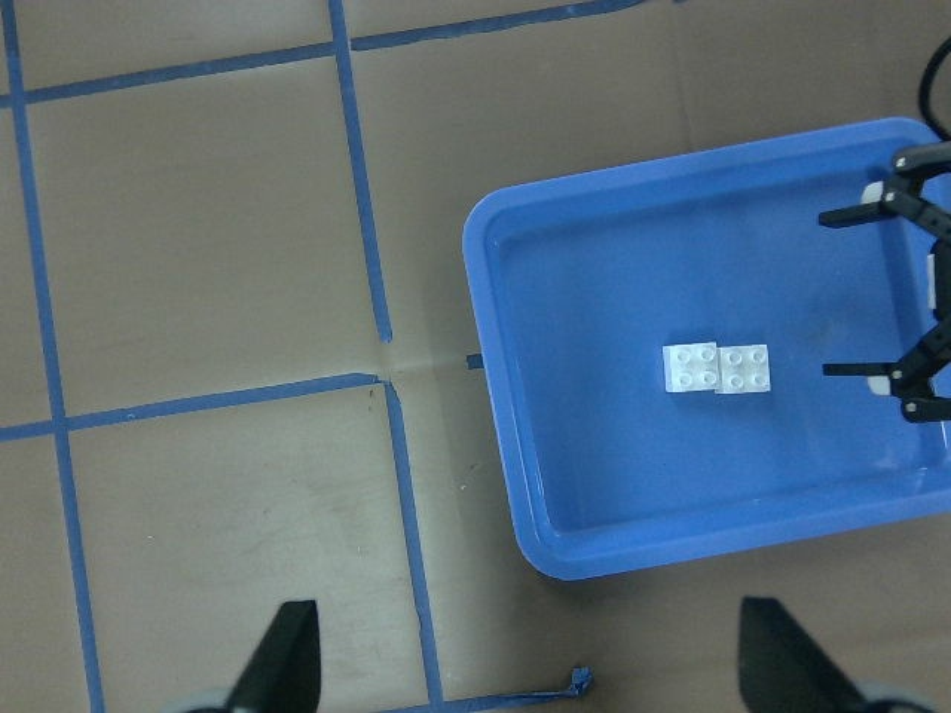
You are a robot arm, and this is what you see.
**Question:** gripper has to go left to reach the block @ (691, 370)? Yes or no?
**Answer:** No

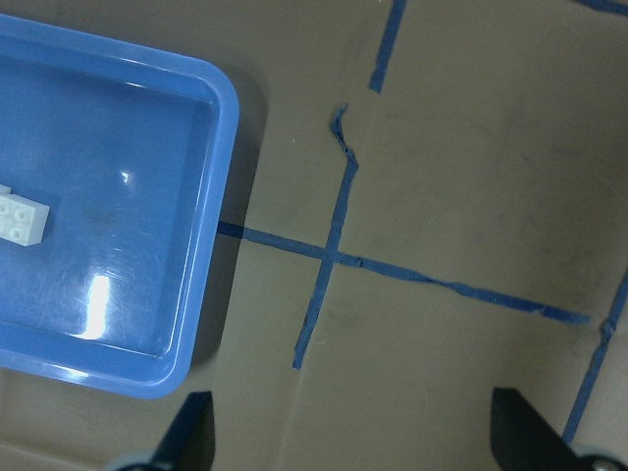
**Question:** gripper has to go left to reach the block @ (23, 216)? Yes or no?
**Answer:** Yes

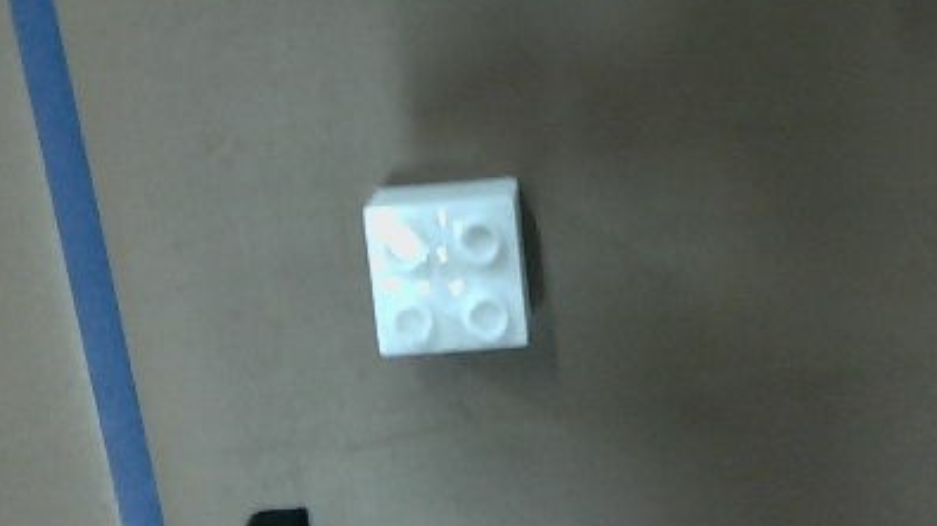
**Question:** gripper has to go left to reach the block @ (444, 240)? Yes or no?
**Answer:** Yes

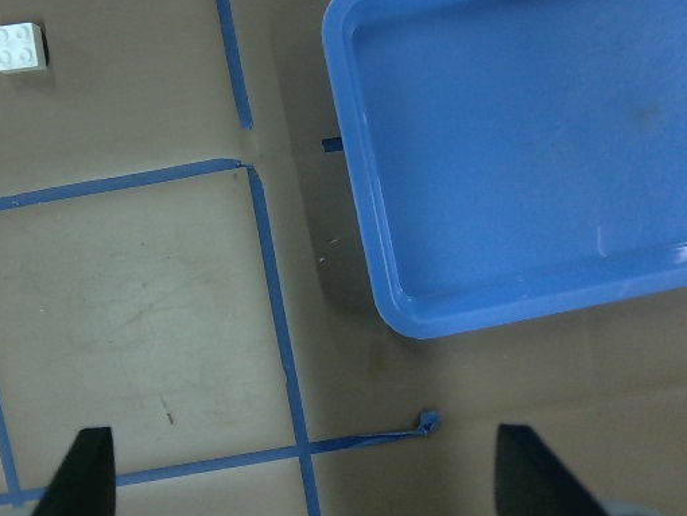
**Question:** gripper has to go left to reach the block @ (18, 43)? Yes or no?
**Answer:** Yes

